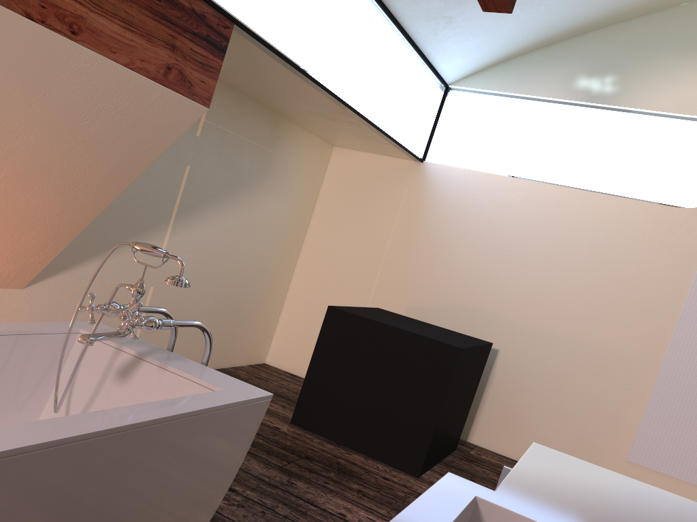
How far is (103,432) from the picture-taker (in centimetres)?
128

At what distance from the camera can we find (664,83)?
400 centimetres

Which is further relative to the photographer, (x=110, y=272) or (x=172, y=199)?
(x=172, y=199)

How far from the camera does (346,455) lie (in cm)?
346

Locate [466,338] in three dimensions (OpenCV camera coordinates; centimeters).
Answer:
(76, 34, 390)

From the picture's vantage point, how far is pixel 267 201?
175 inches

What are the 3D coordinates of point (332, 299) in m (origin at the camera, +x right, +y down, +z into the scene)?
(-0.13, 0.12, 4.91)

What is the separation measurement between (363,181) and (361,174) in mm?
66

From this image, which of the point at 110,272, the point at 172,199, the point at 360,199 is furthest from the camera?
the point at 360,199

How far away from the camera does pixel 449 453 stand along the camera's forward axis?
13.0 ft

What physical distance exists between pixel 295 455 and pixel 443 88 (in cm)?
299

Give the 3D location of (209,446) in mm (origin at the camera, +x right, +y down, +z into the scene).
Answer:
(-383, 448, 1668)

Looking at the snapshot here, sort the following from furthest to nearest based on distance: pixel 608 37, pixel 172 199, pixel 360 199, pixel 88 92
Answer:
1. pixel 360 199
2. pixel 608 37
3. pixel 172 199
4. pixel 88 92

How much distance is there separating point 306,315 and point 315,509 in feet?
8.01

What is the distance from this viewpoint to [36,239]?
2.64 m

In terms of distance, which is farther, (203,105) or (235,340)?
(235,340)

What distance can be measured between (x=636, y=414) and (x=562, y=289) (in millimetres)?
931

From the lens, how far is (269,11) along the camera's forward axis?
8.94 feet

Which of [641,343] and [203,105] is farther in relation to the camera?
[641,343]

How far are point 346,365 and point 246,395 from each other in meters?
1.85

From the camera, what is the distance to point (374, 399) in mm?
3515

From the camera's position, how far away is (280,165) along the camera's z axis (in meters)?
4.43

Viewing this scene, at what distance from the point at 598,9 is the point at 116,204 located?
3.29 meters
